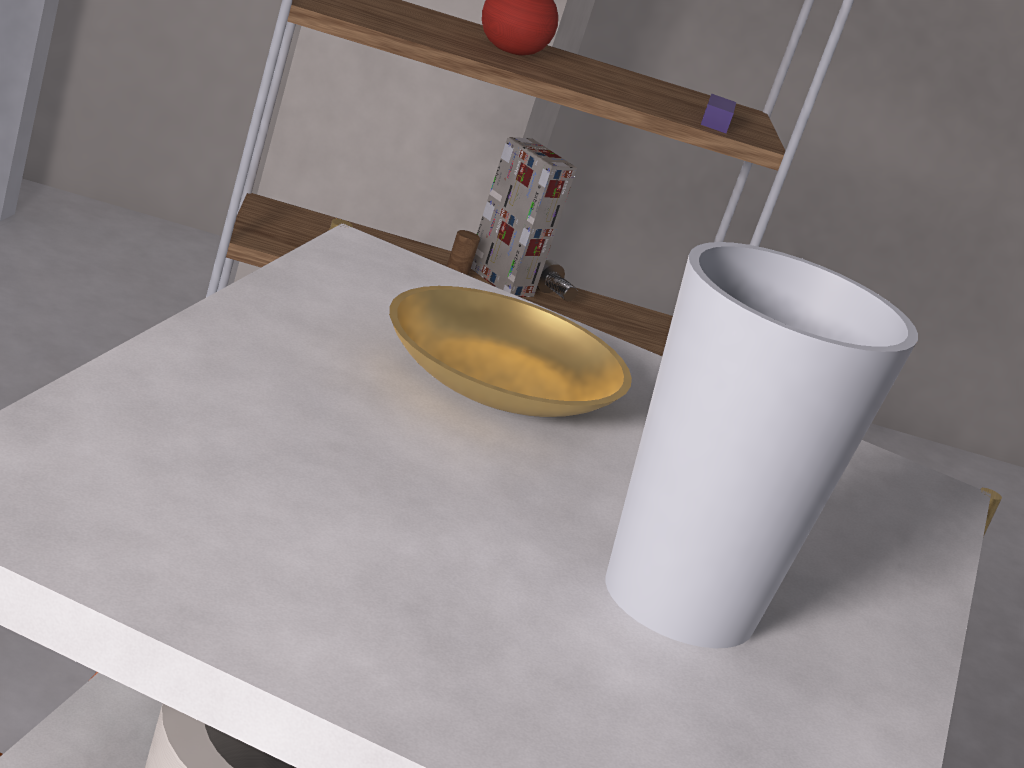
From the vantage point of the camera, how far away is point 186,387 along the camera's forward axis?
0.574 metres

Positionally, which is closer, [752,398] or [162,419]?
[752,398]

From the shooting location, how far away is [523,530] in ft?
1.825

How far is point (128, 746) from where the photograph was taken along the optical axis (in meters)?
0.660

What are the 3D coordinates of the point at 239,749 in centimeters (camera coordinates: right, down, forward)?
(-10.1, 13.5, 66.0)

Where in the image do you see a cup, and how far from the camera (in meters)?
(747,435), 0.490 meters

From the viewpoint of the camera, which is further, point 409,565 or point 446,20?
point 446,20

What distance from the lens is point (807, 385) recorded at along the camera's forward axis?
0.480 metres

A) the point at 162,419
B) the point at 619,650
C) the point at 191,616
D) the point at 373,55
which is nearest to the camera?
the point at 191,616

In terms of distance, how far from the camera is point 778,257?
1.749ft

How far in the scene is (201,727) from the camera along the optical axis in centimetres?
60.4

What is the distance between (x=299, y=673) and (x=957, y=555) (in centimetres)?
28.6

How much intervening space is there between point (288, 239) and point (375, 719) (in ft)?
5.248

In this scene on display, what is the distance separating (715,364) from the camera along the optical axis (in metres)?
0.488

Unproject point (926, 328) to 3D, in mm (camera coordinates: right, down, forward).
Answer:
(1011, -135, 4349)

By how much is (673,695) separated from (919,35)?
12.383 ft

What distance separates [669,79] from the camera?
13.452 feet

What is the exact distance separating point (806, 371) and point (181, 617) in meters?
0.177
